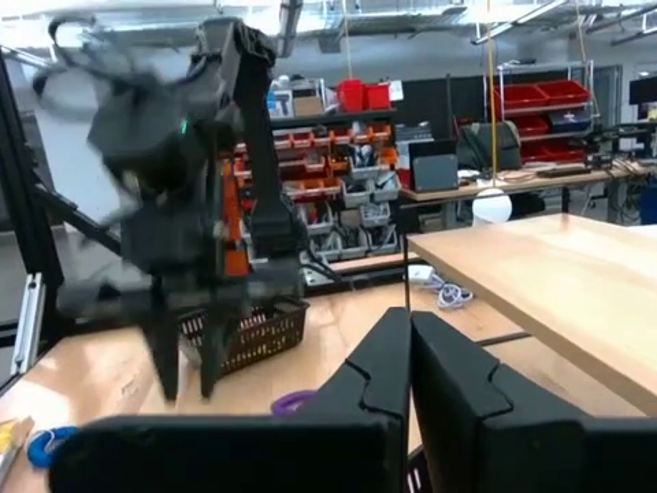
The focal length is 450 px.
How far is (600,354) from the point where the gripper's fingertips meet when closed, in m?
0.146

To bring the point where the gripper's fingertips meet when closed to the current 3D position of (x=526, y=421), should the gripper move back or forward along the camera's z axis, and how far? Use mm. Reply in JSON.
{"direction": "back", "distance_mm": 55}

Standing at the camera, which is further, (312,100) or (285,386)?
(312,100)

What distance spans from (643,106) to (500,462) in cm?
491.0

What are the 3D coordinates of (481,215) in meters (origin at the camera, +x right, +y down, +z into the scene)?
(0.229, -0.046, 0.650)

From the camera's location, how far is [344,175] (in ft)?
7.261

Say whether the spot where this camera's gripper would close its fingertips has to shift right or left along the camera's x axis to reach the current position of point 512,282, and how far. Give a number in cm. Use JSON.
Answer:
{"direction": "right", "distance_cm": 11.0}

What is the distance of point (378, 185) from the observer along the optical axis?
2.229m

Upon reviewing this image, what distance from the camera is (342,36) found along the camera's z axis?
4.129 meters

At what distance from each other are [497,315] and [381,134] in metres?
1.731

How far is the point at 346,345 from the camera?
56.8 centimetres

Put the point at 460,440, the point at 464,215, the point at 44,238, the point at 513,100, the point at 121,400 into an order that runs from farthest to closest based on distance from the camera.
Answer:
the point at 513,100 → the point at 464,215 → the point at 44,238 → the point at 121,400 → the point at 460,440

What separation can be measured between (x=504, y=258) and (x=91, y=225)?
60.9 cm

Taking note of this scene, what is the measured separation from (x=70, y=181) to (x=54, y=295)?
4.147 meters

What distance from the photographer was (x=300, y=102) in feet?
7.076

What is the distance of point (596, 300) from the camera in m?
0.256

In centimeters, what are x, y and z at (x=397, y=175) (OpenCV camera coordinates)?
(36.4, -36.8, 230.0)

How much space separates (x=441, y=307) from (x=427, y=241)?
227 millimetres

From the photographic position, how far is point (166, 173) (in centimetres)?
32.6

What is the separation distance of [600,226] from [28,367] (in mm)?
719

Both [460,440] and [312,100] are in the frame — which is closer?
[460,440]

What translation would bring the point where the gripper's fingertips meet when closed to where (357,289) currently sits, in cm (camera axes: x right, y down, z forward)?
(3.2, 5.5, 65.2)

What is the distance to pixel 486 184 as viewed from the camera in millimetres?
2255

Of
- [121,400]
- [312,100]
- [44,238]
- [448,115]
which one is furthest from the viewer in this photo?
[448,115]

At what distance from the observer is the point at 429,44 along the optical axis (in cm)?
420.5

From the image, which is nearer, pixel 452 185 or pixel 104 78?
pixel 104 78

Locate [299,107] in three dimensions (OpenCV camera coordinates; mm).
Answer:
(-137, -670, 2160)
